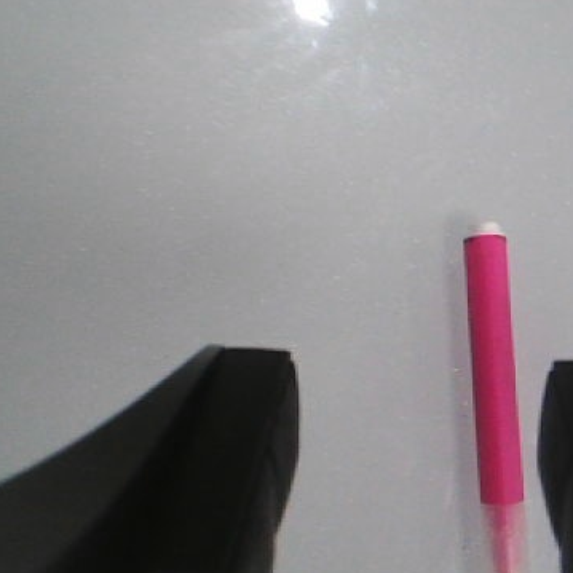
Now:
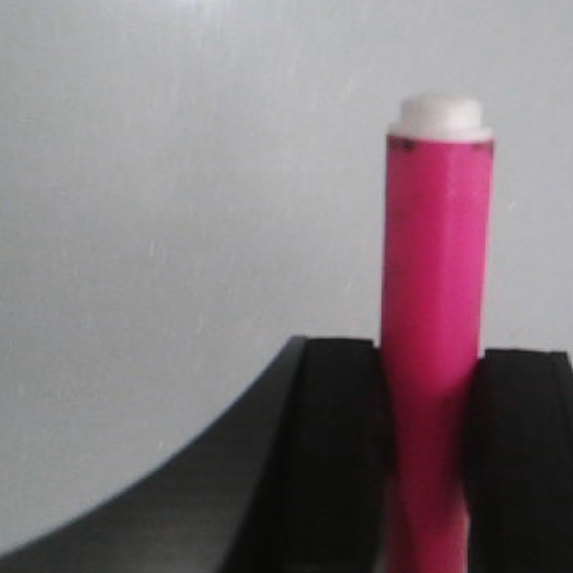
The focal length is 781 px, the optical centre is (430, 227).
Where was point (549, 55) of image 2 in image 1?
out of view
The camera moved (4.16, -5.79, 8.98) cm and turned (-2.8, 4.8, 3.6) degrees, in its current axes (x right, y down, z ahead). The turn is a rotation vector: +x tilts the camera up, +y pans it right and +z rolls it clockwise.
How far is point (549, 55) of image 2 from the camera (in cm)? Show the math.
Match in image 1: out of view, so can't triangulate
Estimated depth ≈ 22.1 cm
